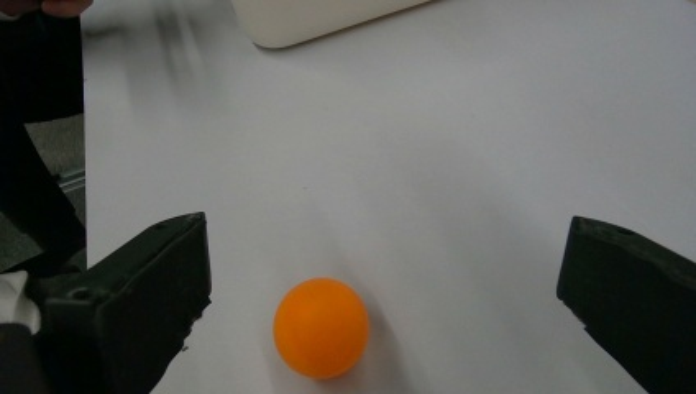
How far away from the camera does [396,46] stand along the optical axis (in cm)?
30.1

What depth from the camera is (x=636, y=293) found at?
0.067 m

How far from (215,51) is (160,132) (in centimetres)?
10.3

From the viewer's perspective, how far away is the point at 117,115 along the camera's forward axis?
0.940 ft

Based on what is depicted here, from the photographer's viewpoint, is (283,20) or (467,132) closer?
(467,132)

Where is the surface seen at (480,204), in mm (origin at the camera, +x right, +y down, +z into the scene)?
(75, 4, 201)

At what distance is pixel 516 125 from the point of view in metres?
0.233

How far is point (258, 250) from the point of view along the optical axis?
0.201 m

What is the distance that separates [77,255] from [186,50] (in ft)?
0.920

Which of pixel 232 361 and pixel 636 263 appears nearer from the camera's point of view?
pixel 636 263

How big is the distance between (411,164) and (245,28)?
19.1cm

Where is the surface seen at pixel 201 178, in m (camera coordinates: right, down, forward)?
(-0.098, -0.012, 0.238)

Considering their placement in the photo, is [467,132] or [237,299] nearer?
[237,299]

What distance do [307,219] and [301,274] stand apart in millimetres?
35

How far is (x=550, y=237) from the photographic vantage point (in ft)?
0.605

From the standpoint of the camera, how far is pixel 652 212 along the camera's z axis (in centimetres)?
18.5

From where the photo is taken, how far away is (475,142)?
228 millimetres
